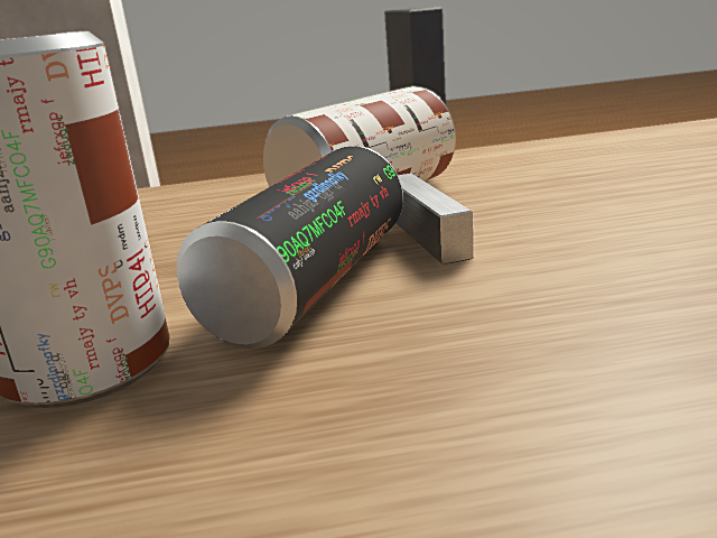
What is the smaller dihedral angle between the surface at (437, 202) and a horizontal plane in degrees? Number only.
0

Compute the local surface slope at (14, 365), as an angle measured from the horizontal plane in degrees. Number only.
90

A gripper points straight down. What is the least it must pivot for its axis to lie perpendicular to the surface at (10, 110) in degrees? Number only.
90

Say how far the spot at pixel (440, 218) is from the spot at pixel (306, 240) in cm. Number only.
8

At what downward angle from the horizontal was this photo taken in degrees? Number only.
22

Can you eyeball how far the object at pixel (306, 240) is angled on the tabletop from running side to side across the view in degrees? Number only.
68

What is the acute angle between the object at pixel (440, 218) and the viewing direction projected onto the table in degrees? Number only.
13

